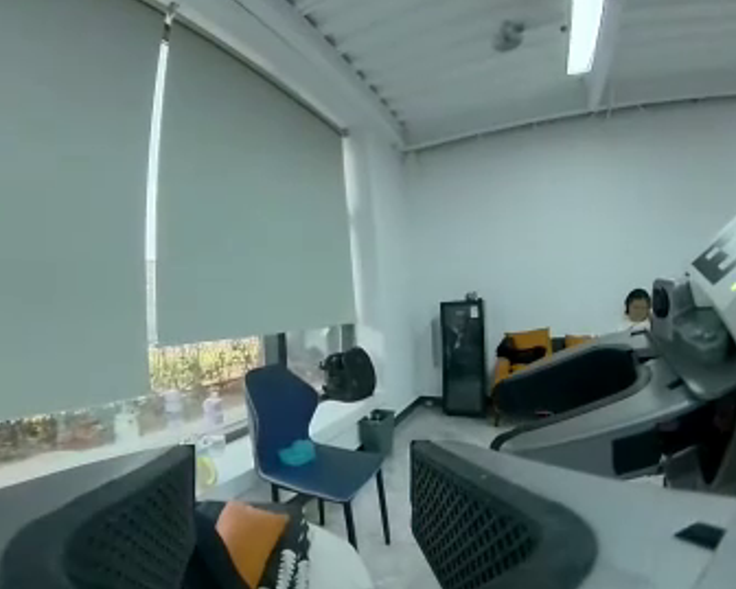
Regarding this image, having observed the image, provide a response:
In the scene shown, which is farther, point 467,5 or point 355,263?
point 355,263

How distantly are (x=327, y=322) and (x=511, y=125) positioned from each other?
2819mm

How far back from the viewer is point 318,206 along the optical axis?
2.428 metres

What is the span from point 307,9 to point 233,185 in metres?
1.375

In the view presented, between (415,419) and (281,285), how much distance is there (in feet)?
6.768

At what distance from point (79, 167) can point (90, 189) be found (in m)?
0.095

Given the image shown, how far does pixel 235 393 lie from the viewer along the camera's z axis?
179.4cm

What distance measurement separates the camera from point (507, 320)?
3.461 meters

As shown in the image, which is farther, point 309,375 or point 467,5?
point 309,375

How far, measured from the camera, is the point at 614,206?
3.008 meters

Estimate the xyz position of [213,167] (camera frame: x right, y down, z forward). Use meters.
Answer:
(-0.775, -0.656, 1.503)

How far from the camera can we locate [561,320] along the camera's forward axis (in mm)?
3251

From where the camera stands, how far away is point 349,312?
273.9cm

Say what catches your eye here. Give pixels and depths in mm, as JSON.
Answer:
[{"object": "blue office chair", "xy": [331, 474], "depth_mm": 1280}]

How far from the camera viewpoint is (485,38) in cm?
220.9

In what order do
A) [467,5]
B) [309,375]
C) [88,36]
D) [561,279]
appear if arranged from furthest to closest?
[561,279]
[309,375]
[467,5]
[88,36]

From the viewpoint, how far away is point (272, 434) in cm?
133.7

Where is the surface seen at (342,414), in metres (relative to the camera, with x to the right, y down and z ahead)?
(-0.155, 0.819, 2.187)
